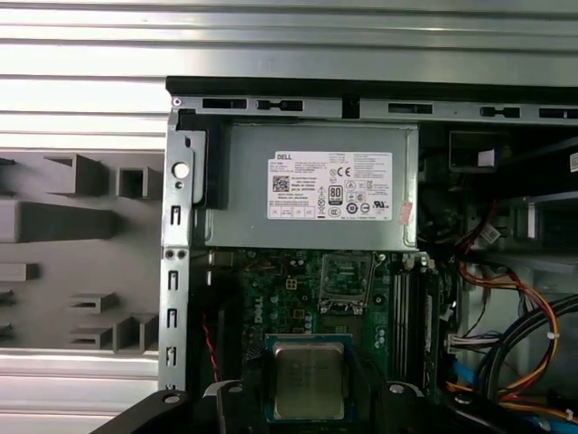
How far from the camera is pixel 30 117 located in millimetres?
387

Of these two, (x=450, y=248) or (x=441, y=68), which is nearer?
(x=450, y=248)

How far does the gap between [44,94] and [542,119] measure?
0.463m

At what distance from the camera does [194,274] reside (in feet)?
0.727

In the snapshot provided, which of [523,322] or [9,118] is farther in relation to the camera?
[9,118]

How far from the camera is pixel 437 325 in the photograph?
32.4 centimetres

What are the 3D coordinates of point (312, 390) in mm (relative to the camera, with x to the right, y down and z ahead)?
(9, 71, 149)

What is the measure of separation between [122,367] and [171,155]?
0.909ft

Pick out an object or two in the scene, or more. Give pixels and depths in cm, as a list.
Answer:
- power supply [316,181]: 22.3 cm
- cpu [309,381]: 14.9 cm

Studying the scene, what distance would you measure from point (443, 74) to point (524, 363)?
31.8cm

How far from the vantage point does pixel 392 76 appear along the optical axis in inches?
15.21

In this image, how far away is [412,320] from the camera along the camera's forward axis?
0.356m

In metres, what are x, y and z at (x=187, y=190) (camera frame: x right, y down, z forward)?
(-0.060, -0.018, 0.209)

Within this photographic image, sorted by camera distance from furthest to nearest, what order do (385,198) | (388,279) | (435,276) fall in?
(388,279) > (435,276) > (385,198)

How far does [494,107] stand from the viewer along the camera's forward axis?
0.702 ft

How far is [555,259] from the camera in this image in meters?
0.265

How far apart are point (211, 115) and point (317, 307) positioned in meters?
0.221

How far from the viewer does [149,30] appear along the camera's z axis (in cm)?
38.9
